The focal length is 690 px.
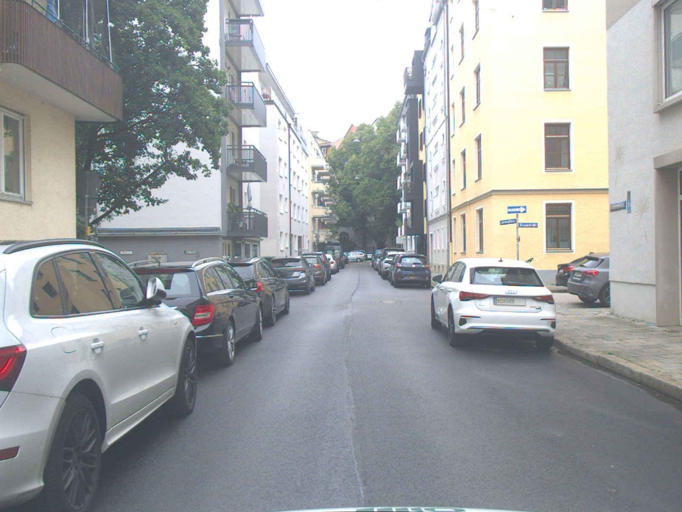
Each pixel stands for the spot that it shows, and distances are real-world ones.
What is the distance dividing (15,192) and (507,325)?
29.8 feet

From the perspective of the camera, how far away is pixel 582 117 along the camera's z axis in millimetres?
29210

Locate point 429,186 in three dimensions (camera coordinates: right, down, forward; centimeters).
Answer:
(706, -524, 5445)

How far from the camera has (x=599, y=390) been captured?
7.77 metres

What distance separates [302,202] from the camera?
7076 centimetres

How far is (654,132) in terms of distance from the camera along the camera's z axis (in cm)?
1305

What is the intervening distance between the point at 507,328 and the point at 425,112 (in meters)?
45.5

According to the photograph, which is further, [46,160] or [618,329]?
[46,160]

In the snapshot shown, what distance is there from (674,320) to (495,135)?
17.8 meters

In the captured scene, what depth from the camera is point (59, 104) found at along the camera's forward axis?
44.9 feet

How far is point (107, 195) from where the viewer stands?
17988 mm

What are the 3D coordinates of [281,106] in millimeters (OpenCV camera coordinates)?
(-4954, -11861, 57609)

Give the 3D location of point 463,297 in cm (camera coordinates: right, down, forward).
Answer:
(201, 64, 1116)

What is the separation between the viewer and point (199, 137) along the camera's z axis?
19.5 meters

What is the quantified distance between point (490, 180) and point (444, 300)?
18.3 m

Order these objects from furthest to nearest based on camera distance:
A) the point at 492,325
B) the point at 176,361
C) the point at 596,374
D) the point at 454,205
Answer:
the point at 454,205 > the point at 492,325 > the point at 596,374 > the point at 176,361

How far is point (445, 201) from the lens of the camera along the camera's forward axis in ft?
146

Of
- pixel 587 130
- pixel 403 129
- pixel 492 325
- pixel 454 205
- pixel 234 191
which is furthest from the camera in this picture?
pixel 403 129

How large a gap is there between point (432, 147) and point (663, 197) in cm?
3894

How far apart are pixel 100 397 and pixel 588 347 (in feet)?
27.2

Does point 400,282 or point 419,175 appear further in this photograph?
point 419,175

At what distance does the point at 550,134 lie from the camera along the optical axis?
1157 inches

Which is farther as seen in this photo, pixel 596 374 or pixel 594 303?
pixel 594 303
